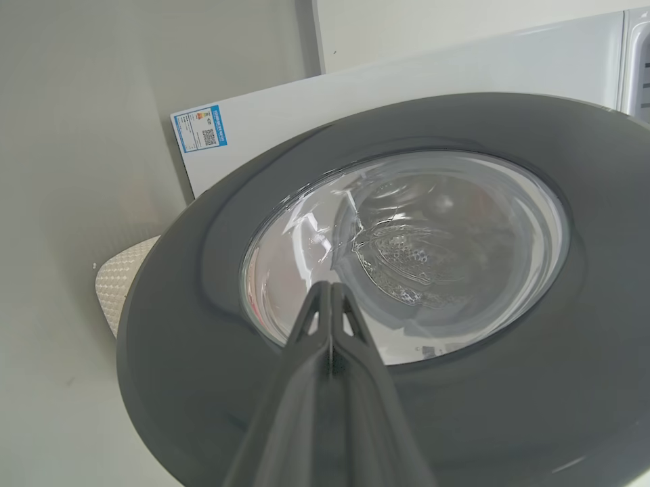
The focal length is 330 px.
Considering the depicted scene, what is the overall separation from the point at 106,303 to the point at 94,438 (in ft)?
0.66

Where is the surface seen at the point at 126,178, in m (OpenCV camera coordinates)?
(-0.293, -0.095, 0.498)

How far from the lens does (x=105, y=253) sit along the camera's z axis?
0.47 m

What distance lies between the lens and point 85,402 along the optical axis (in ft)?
1.50

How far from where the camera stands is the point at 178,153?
59.2 cm

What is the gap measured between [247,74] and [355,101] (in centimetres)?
40.5

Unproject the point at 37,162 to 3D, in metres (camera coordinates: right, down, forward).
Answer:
(-0.336, -0.095, 0.390)

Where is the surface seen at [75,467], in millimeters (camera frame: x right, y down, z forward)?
(-348, 313, 441)

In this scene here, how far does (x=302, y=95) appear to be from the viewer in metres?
0.49

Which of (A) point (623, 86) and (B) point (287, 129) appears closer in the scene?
(A) point (623, 86)

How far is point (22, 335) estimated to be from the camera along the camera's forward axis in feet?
1.26

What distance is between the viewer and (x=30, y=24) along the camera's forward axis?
1.213 feet

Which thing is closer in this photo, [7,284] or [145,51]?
[7,284]

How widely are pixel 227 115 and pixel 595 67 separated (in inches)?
19.33

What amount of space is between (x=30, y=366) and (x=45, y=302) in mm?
79

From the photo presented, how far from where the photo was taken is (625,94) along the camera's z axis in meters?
0.34

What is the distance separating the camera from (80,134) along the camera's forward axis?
433 mm

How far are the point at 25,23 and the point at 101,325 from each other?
378 millimetres

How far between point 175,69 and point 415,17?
638mm

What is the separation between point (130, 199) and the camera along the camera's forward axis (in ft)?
1.67
